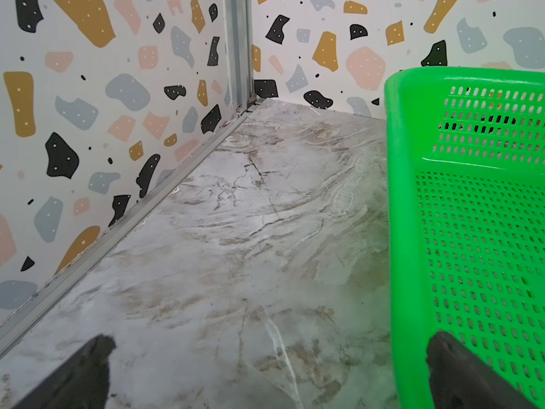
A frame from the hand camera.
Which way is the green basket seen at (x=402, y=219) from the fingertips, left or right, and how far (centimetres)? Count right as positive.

6.7

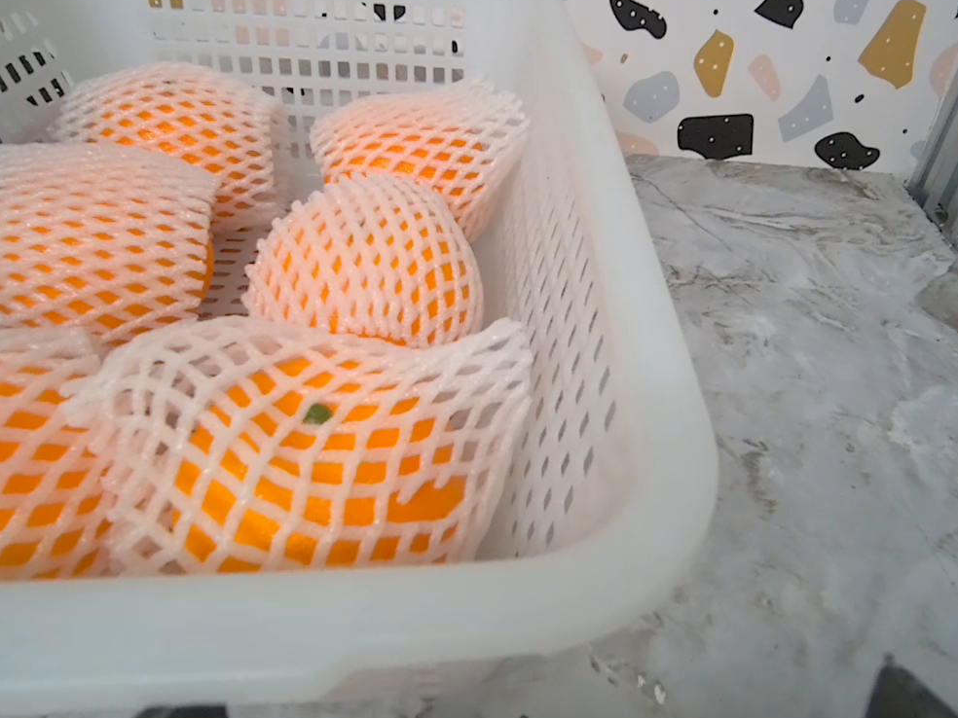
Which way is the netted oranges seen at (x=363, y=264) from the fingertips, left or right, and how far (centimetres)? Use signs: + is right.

-6.5

